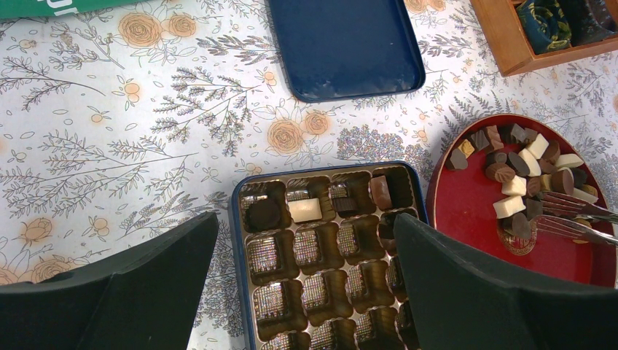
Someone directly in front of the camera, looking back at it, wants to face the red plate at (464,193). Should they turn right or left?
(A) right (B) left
(B)
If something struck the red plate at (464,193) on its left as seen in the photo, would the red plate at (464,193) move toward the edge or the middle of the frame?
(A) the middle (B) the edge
(B)
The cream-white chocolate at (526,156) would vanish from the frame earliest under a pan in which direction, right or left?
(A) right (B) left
(B)
